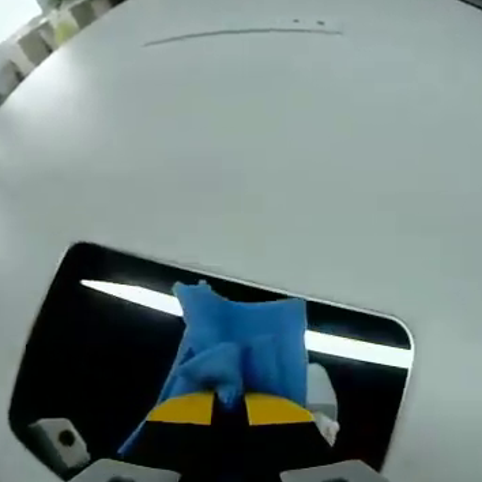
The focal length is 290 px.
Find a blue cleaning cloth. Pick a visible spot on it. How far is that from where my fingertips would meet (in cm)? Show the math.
Where the fingertips would meet: pixel (238, 380), depth ≈ 12.8 cm
Blue cleaning cloth: pixel (241, 346), depth ≈ 11.2 cm
Forward = object depth − fingertip depth = 11.2 − 12.8 = -1.6 cm
Right of the fingertips ≈ 0.0 cm
Down from the fingertips ≈ -2.2 cm
Distance = √(forward² + right² + down²) = √((-1.6)² + 0.0² + (-2.2)²) = 2.7 cm
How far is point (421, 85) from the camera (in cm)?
18.7
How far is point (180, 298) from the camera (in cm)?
12.9
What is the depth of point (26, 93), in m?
0.44
